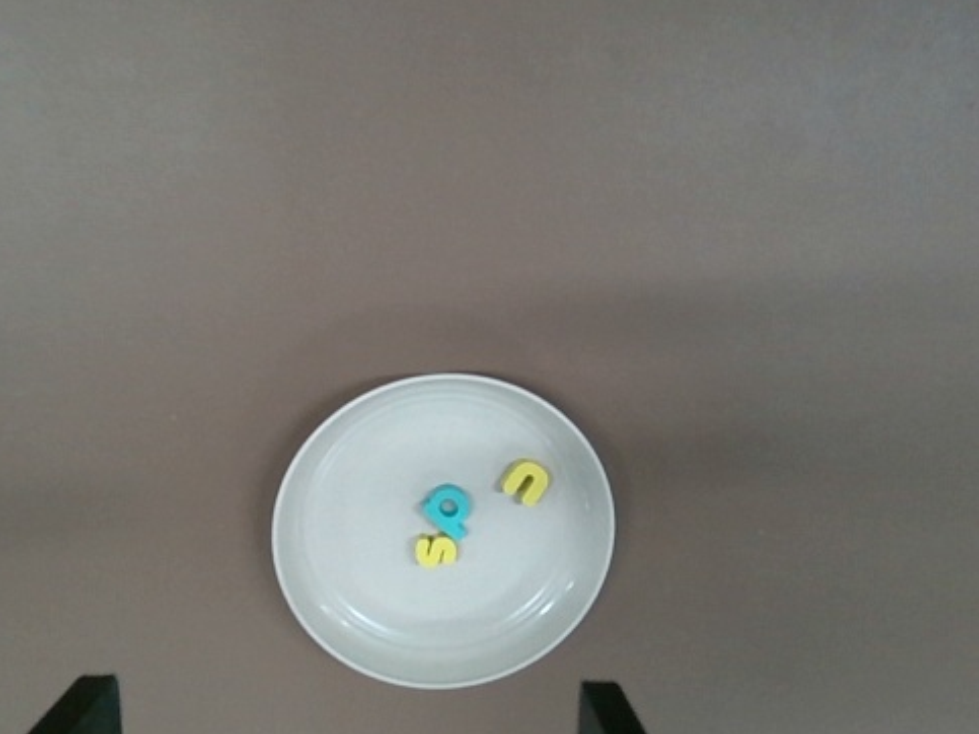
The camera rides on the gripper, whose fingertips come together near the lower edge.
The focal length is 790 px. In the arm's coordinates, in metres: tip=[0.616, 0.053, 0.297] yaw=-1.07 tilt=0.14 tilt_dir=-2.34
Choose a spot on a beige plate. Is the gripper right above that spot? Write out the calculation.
Beige plate: at (363, 601)
Where the gripper would land: (362, 398)
Offset right in the image ≈ -0.003 m
Offset up in the image ≈ -0.133 m
Image right, in the arm's axes = (cos(yaw), sin(yaw)) = (cos(-1.07), sin(-1.07)) = (0.480, -0.877)
Image up, in the arm's axes = (-sin(yaw), cos(yaw)) = (0.877, 0.480)
Move = offset right * image right + offset up * image up = -0.003 * (0.480, -0.877) + (-0.133) * (0.877, 0.480) = (-0.118, -0.061) m
New position = tip + move = (0.616, 0.053) + (-0.118, -0.061) = (0.498, -0.008) m
Distance to move = sqrt((-0.118)^2 + (-0.061)^2) = 0.133 m
Lined up (within 0.02 m)? 0.133 >= 0.02, so no
